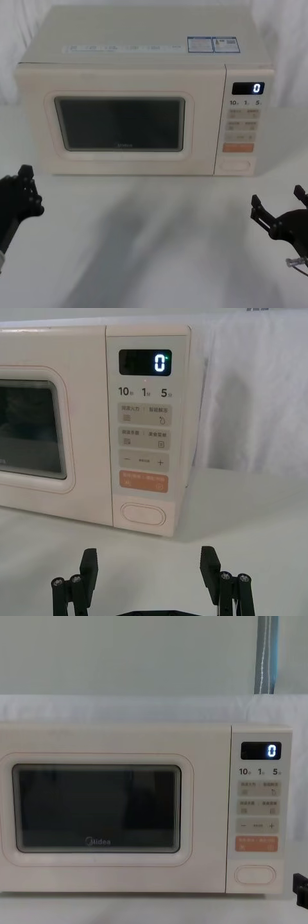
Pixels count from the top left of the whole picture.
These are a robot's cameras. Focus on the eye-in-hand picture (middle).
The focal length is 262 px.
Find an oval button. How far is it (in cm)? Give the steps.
Position in the image: (143, 514)
Edges: (120, 510), (165, 517)
Apparent size = sqrt((165 - 120)**2 + (517 - 510)**2) = 46 px
True size ~ 5.7 cm
Distance from the camera = focal length * true size / apparent size = 262 * 5.7 / 46 = 32.5 cm
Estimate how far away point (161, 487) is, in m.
0.304
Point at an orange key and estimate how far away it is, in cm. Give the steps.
Position in the image: (143, 481)
Edges: (119, 477), (168, 484)
Apparent size = sqrt((168 - 119)**2 + (484 - 477)**2) = 49 px
True size ~ 5.8 cm
Distance from the camera = focal length * true size / apparent size = 262 * 5.8 / 49 = 31.0 cm
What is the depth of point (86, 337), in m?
0.258
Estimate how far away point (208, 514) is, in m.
0.401
